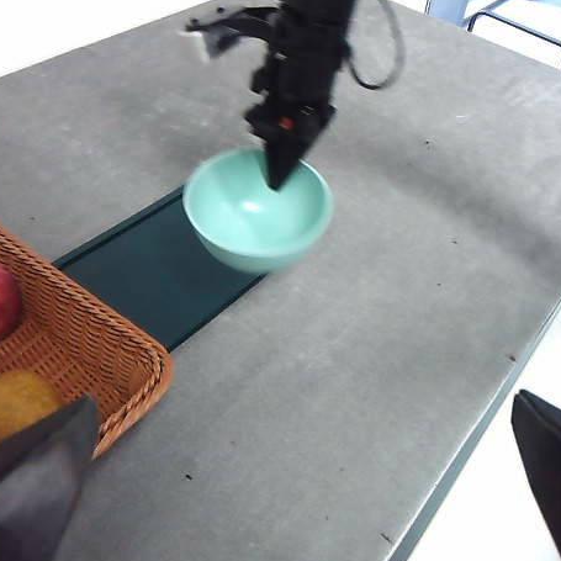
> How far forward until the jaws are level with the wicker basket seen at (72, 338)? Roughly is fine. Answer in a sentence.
The wicker basket seen at (72, 338) lies ahead of the gripper tips, along the gripper axis, by 13 inches.
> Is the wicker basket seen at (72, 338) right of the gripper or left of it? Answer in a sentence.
In this image, the wicker basket seen at (72, 338) sits on the gripper's left.
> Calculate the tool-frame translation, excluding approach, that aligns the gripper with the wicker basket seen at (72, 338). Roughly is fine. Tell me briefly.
It's 8 inches left and 6 inches down.
